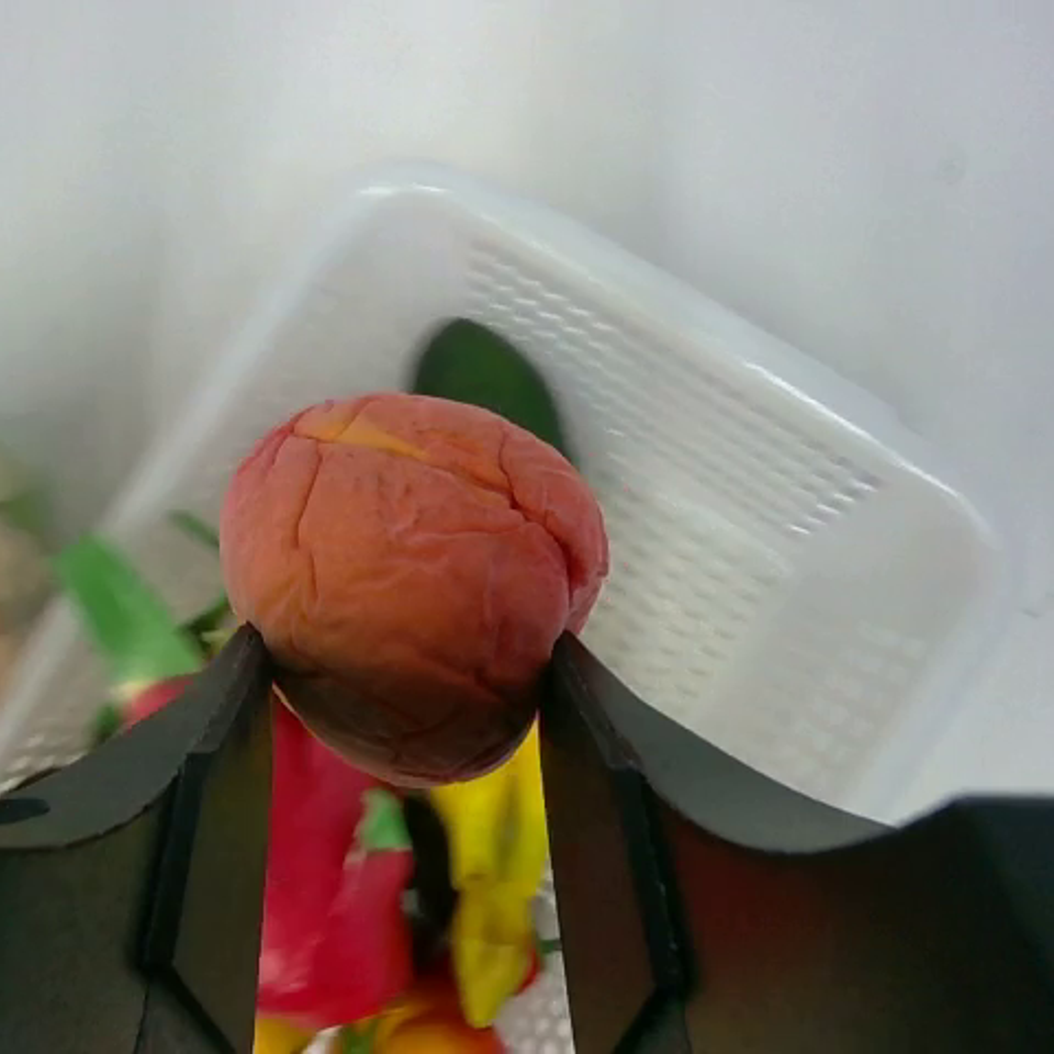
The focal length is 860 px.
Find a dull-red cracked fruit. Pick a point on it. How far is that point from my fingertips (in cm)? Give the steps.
Where the fingertips would meet: at (411, 648), depth ≈ 14.9 cm
Dull-red cracked fruit: at (413, 576), depth ≈ 12.2 cm
Forward = object depth - fingertip depth = 12.2 - 14.9 = -2.7 cm
Right of the fingertips ≈ 0.1 cm
Down from the fingertips ≈ -1.4 cm
Total distance = √(forward² + right² + down²) = √((-2.7)² + 0.1² + (-1.4)²) = 3.0 cm
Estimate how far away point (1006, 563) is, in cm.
26.1
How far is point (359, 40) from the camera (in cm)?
41.5
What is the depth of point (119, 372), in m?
0.426
